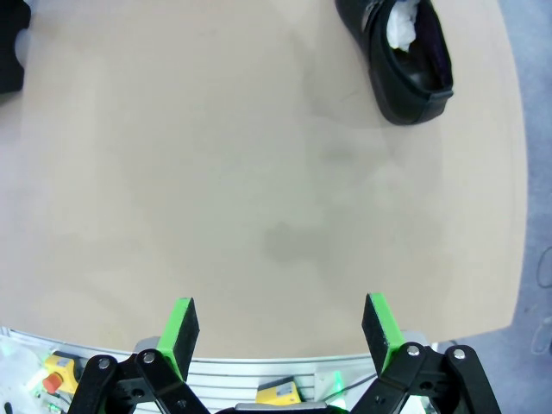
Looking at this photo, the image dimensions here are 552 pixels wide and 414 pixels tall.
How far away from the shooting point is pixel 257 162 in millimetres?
348

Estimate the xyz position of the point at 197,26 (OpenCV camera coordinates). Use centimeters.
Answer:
(-9.8, -23.1, 33.2)

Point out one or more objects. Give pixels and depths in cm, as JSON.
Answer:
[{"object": "shoe", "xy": [405, 56], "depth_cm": 29.2}, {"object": "tan table", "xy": [260, 172], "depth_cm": 35.0}]

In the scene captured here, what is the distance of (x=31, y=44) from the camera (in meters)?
0.338

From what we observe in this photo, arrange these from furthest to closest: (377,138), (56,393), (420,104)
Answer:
1. (56,393)
2. (377,138)
3. (420,104)

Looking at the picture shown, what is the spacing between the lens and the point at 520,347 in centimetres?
125.0

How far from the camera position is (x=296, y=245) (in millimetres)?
357

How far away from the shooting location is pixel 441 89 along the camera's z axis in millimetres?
242

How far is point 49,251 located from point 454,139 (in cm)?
57.3

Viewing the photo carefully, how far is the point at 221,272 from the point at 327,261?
0.126m

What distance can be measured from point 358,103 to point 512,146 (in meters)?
0.230

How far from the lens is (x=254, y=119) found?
0.343m

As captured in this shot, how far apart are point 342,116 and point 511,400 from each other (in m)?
2.140

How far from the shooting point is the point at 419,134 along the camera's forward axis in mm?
337

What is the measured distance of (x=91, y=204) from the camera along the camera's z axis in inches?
14.24

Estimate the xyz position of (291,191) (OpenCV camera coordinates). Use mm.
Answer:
(17, -24, 350)

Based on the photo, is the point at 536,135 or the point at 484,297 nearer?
the point at 484,297

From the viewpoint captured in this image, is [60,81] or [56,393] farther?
[56,393]
